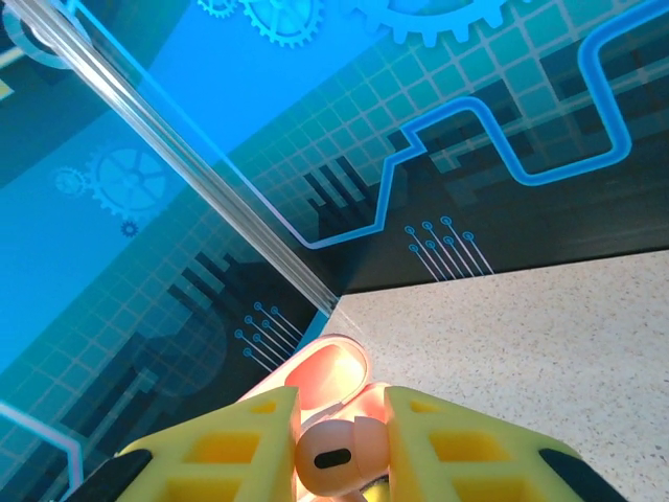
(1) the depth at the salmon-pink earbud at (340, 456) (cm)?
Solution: Approx. 8.2 cm
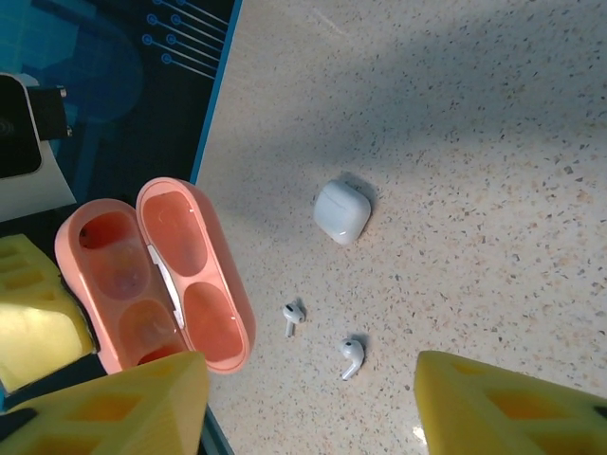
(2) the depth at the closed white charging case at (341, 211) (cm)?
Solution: Approx. 30.2 cm
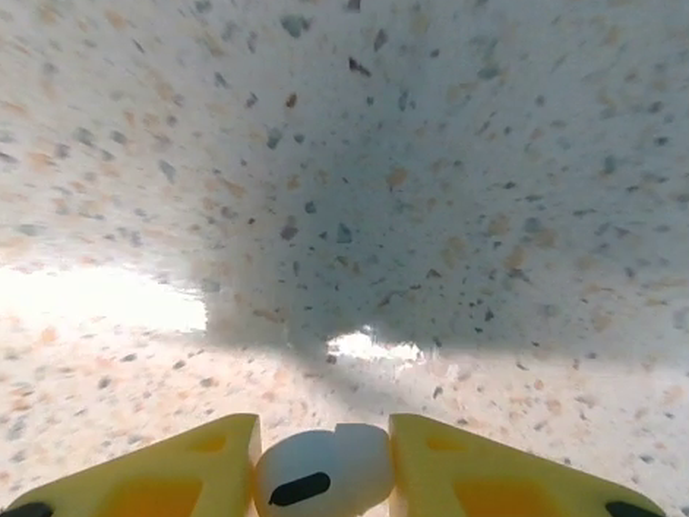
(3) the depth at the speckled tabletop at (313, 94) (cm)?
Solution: Approx. 9.2 cm
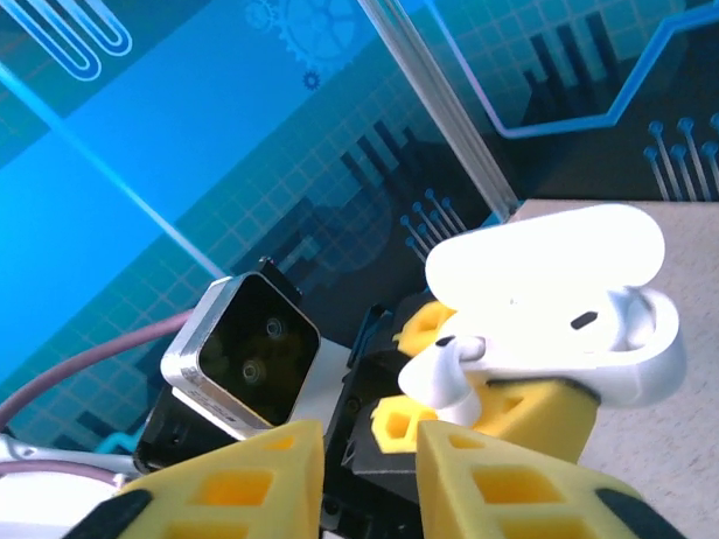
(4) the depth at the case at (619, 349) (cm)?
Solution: Approx. 10.2 cm
